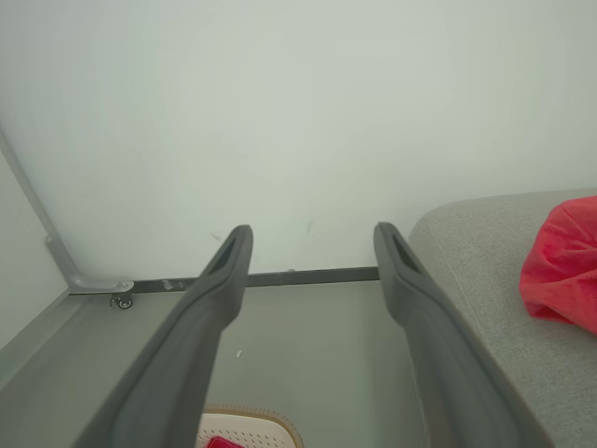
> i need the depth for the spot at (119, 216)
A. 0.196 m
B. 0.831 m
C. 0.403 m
B
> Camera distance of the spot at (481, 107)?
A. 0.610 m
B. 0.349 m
A
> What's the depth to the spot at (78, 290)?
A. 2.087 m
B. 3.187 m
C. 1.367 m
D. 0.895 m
D
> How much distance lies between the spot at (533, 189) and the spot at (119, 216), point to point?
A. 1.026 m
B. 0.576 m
A
